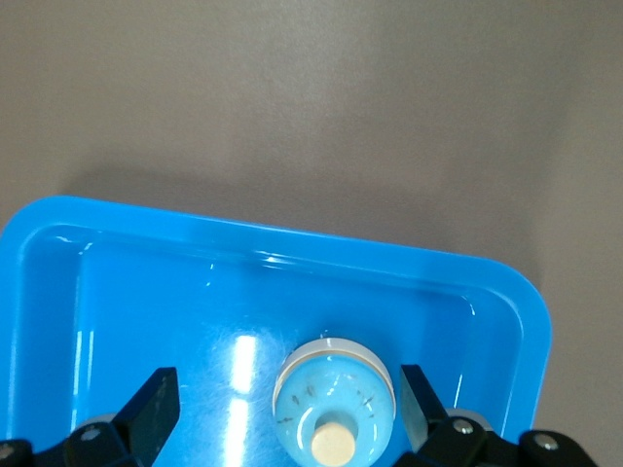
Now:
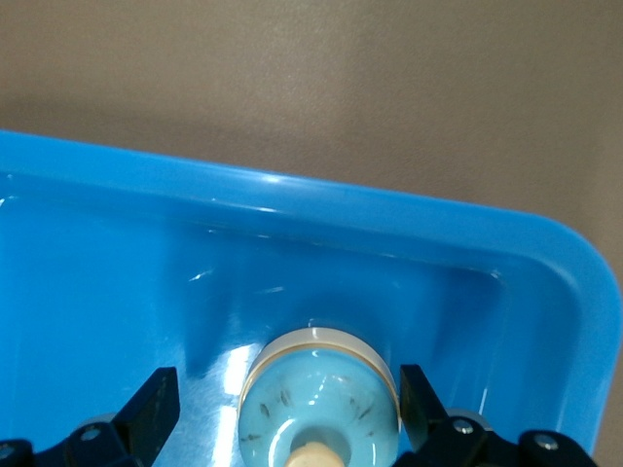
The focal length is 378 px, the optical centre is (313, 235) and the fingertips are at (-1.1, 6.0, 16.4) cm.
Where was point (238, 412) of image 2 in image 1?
[273, 402]
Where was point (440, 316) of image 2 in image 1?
[423, 328]
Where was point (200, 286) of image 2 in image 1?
[237, 308]
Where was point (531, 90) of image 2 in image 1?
[491, 158]
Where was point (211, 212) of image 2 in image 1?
[245, 256]
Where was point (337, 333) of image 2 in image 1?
[345, 341]
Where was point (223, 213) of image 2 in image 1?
[254, 257]
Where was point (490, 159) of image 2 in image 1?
[460, 209]
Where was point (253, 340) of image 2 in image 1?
[281, 347]
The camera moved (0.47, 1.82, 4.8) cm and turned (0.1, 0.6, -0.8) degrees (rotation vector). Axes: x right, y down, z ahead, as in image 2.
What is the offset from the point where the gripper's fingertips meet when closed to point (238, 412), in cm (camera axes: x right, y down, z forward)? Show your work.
Same point in image 1: (273, 402)
Lens distortion: small
With the camera's turn undone = (273, 402) rotated by (-0.1, -0.6, 0.8) degrees = (267, 402)
Disparity in x = 267 - 238 = 29 px
Pixels from centre = 267 - 313 = -46 px
Depth = (focal length × move right - pixels from centre × move ahead) / disparity = (378 × 0.47 - (-46) × 4.8) / 29 = (177.66 - (-220.8)) / 29 = 398.46 / 29 = 13.7 cm
Right of the camera = (x - centre x) × depth / focal length = (238 - 313) × 13.7 / 378 = -2.7 cm
Down from the camera = (y - centre y) × depth / focal length = (412 - 235) × 13.7 / 378 = 6.4 cm
From the fingertips = (right, down, depth) - fingertips = (-2.7, 6.4, 13.7) - (-1.1, 6.0, 16.4) = (-1.6, 0.4, -2.7) cm
Would closing now pinch that exact spot? maybe
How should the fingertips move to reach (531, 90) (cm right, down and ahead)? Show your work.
Same point in image 1: (491, 158)
Lens distortion: small
With the camera's turn undone = (491, 158) rotated by (-0.1, -0.6, 0.8) degrees = (487, 162)
Disparity in y = 162 - 90 = 72 px
Pixels from centre = 162 - 235 = -73 px
Depth = (focal length × move down - pixels from centre × move ahead) / disparity = (378 × 1.82 - (-73) × 4.8) / 72 = (687.96 - (-350.4)) / 72 = 1038.36 / 72 = 14.4 cm
Right of the camera = (x - centre x) × depth / focal length = (531 - 313) × 14.4 / 378 = 8.3 cm
Down from the camera = (y - centre y) × depth / focal length = (90 - 235) × 14.4 / 378 = -5.5 cm
From the fingertips = (right, down, depth) - fingertips = (8.3, -5.5, 14.4) - (-1.1, 6.0, 16.4) = (9.4, -11.5, -2.0) cm
Would closing now pinch that exact spot? no
